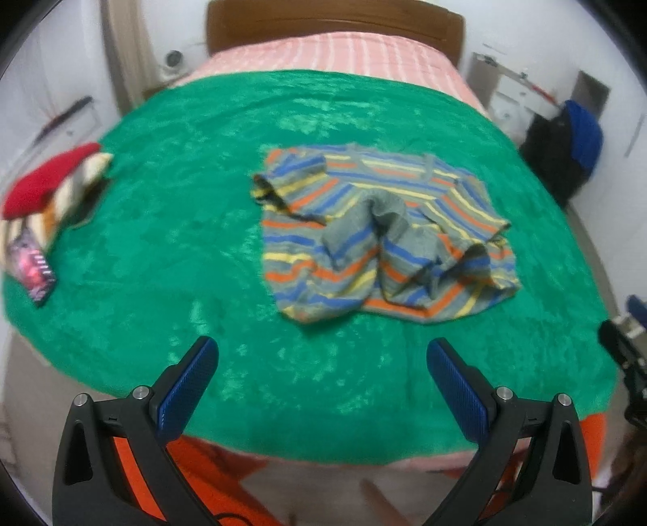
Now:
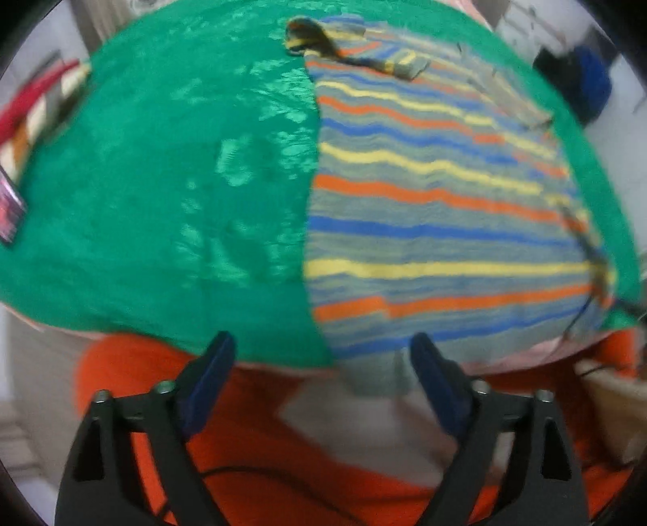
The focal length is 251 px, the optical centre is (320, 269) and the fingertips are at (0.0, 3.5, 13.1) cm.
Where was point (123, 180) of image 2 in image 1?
[130, 305]
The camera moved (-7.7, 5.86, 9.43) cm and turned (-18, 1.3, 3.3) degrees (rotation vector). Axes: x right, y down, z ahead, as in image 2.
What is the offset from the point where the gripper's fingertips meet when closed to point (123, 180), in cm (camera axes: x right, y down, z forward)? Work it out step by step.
Match in image 1: (130, 305)
Lens distortion: too large to triangulate
Depth ~ 15.6 cm
Right of the camera ~ -17.1 cm
Down from the camera ~ -7.7 cm
From the fingertips = (right, down, depth) - fingertips = (-17.1, -7.7, 15.6) - (0.0, 3.5, 13.1) = (-17.1, -11.2, 2.5) cm
Would closing now pinch that exact spot? no
